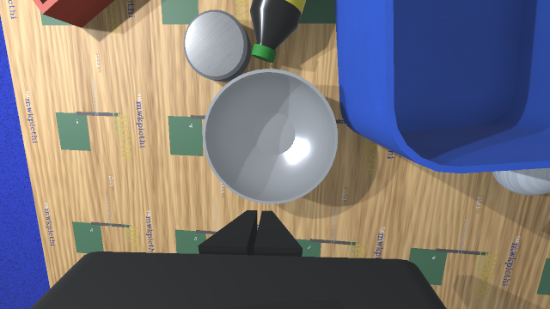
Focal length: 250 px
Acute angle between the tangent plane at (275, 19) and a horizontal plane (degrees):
33
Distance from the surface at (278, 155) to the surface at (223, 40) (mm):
172
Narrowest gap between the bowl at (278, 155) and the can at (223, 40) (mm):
19
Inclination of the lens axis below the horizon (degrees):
77
